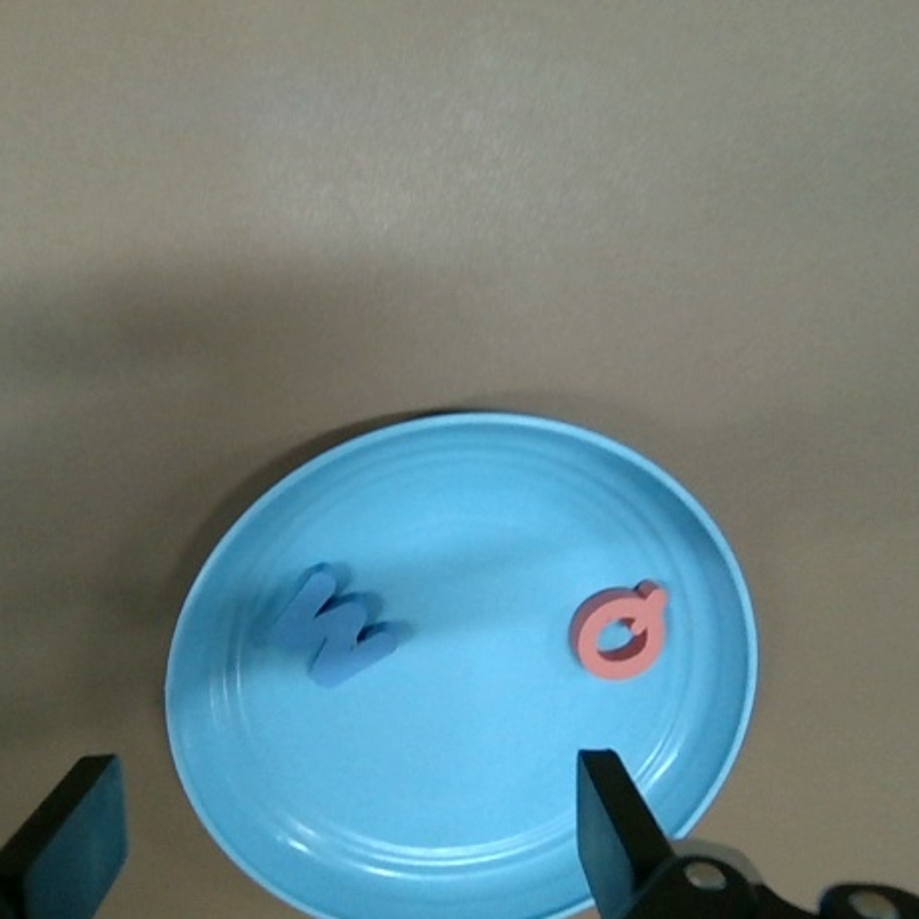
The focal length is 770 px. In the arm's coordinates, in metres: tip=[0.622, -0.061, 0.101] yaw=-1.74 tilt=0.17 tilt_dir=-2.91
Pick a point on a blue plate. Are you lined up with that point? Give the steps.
Blue plate: at (461, 798)
Spot straight below the gripper: (347, 577)
Gap right in the image ≈ 0.040 m
Gap up in the image ≈ -0.092 m
Image right, in the arm's axes = (cos(yaw), sin(yaw)) = (cos(-1.74), sin(-1.74)) = (-0.168, -0.986)
Image up, in the arm's axes = (-sin(yaw), cos(yaw)) = (0.986, -0.168)
Move = gap right * image right + gap up * image up = 0.040 * (-0.168, -0.986) + (-0.092) * (0.986, -0.168) = (-0.097, -0.024) m
New position = tip + move = (0.622, -0.061) + (-0.097, -0.024) = (0.525, -0.085) m
Length of the move = sqrt((-0.097)^2 + (-0.024)^2) = 0.100 m
Lined up (within 0.02 m)? 0.100 >= 0.02, so no
